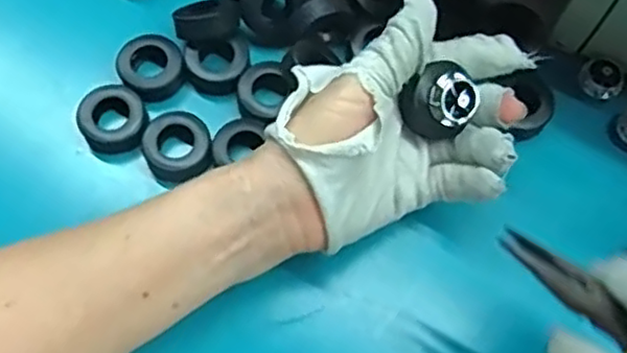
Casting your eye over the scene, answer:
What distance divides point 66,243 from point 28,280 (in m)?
0.022

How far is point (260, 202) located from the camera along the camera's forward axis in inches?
12.18

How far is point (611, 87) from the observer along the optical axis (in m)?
0.398

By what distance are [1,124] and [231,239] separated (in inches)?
6.84

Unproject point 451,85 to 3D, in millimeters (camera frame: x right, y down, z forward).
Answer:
(66, -43, 329)

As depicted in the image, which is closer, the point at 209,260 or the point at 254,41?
the point at 209,260

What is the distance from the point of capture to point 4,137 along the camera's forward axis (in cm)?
39.2

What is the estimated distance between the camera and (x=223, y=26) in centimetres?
39.3

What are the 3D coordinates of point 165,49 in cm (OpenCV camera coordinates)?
(-8.5, -7.3, 39.4)

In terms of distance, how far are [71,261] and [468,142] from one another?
0.195m

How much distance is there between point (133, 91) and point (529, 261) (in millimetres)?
232

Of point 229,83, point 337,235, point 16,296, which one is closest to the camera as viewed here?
point 16,296

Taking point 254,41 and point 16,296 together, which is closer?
point 16,296

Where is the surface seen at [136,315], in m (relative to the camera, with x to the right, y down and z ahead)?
(-0.080, 0.063, 0.310)

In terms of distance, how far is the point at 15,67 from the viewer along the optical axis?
1.330 feet

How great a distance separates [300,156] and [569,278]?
12.0 cm

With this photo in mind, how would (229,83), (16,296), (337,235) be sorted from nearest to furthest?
(16,296) → (337,235) → (229,83)

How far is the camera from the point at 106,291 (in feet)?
0.986

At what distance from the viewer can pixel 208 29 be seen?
1.286 ft

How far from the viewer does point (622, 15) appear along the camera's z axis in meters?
0.374

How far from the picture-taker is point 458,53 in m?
0.351

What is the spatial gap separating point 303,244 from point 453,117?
9.6 cm

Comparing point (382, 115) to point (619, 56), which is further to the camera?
point (619, 56)
